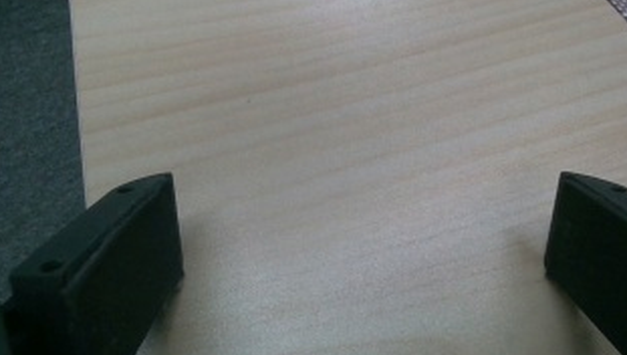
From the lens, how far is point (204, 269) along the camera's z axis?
0.100m

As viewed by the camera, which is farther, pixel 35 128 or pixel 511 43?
pixel 35 128

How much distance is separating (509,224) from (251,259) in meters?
0.061

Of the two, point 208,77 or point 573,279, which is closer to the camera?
point 573,279

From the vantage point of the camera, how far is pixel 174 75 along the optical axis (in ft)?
0.413

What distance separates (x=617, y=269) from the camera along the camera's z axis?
6.9 centimetres

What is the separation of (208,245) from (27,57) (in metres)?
1.115

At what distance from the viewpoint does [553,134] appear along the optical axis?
0.378 feet

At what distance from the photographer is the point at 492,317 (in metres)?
0.094

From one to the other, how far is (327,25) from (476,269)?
8.3cm

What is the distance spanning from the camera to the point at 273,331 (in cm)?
9.3

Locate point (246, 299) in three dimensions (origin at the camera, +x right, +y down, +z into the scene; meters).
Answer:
(-0.014, 0.027, 0.097)

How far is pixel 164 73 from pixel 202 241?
5.4 cm

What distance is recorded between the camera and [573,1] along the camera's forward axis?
0.138m

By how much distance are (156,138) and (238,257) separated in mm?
41

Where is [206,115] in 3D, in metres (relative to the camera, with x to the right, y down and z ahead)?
(-0.029, -0.017, 0.119)

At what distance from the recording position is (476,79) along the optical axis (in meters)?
0.124

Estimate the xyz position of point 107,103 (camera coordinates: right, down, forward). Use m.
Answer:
(-0.057, -0.021, 0.122)

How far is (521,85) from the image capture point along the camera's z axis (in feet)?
0.403

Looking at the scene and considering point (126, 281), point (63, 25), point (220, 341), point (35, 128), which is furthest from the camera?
point (63, 25)

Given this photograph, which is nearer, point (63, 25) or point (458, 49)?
point (458, 49)

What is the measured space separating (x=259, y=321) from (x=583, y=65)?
4.55 inches

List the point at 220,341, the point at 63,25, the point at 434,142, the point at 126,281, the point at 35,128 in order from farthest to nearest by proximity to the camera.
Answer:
the point at 63,25, the point at 35,128, the point at 434,142, the point at 220,341, the point at 126,281
